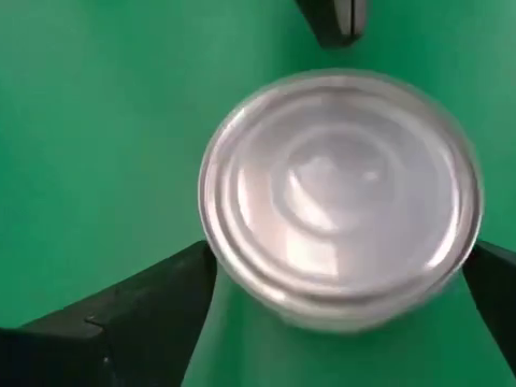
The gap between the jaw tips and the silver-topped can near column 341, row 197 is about 20mm.
